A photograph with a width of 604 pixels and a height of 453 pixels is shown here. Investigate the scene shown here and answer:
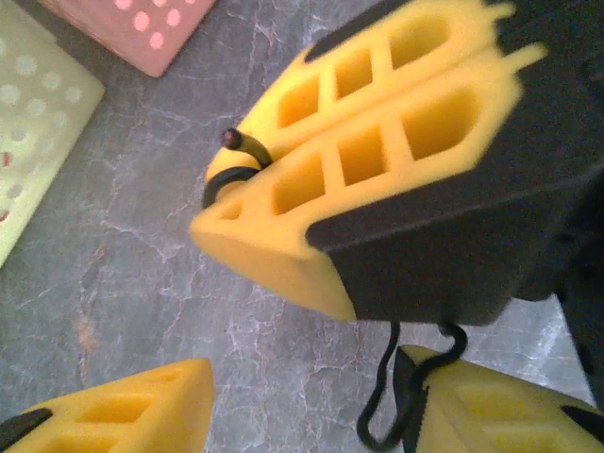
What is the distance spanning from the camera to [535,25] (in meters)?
0.050

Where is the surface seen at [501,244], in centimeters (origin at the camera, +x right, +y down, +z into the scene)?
(2.8, 0.2, 5.0)

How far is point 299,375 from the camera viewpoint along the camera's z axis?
0.188m

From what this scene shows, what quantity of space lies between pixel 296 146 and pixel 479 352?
0.159m

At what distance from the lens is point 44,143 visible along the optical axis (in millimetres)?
192

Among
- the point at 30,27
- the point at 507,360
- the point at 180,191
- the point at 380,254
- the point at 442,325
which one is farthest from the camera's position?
the point at 180,191

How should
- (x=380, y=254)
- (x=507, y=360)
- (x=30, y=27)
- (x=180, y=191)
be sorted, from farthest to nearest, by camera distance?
(x=180, y=191) → (x=507, y=360) → (x=30, y=27) → (x=380, y=254)

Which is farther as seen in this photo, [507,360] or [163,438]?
[507,360]

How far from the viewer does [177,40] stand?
0.660ft

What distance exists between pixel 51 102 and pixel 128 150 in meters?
0.042

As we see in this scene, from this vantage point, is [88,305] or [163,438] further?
[88,305]

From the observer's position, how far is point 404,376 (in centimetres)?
7.9

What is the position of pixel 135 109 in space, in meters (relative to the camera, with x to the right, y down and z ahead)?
(-0.093, -0.067, 0.212)

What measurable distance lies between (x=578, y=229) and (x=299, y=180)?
0.157 feet

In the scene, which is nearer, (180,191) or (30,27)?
(30,27)

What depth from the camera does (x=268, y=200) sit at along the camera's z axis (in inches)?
2.65

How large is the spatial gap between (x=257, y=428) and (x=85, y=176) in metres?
0.168

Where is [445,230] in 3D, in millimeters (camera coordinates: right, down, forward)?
(19, 0, 48)

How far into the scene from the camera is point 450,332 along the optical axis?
8.4cm

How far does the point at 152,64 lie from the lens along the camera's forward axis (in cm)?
19.7

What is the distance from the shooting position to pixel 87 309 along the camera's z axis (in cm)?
20.5

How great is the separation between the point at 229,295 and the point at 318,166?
0.143m
